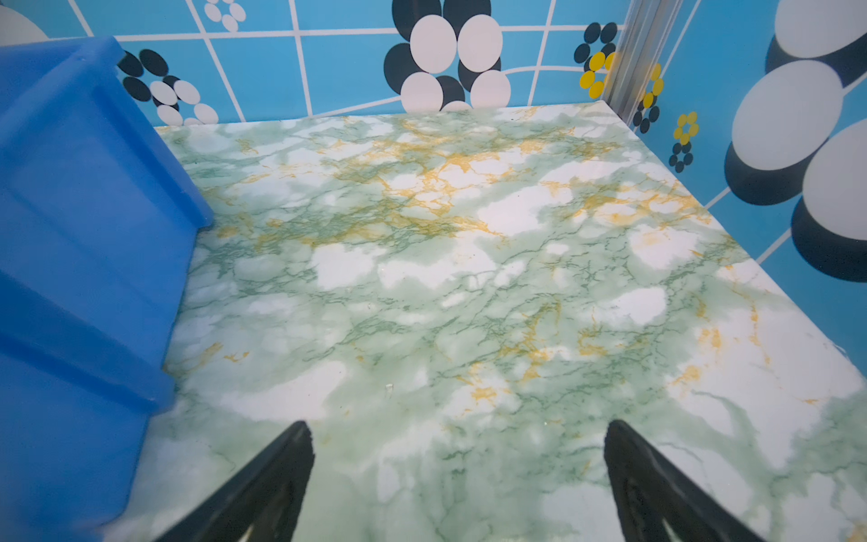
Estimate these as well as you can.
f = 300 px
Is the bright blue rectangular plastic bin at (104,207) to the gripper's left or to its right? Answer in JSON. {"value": "left"}
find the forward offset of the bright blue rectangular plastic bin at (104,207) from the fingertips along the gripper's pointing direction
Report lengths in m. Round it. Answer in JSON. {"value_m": 0.09}
